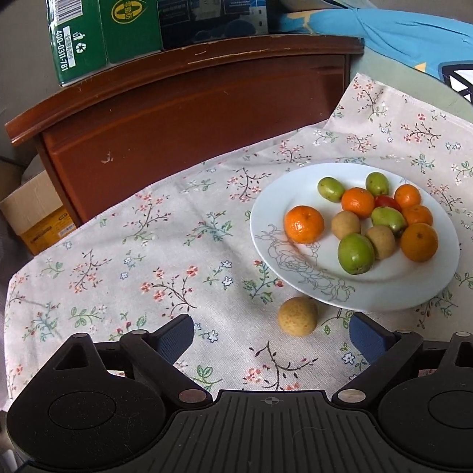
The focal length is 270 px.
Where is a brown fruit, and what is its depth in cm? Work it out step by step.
Location: (298, 316)
Endpoints: (293, 336), (303, 295)
Span in pixels = √((303 - 293)² + (336 - 295)²) = 42 px
True span ≈ 2.8 cm
Distance from the camera = focal length · true span / span in pixels = 270 · 2.8 / 42 = 18.0 cm
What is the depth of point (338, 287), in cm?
19.9
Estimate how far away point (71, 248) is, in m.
0.26
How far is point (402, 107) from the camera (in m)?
0.33
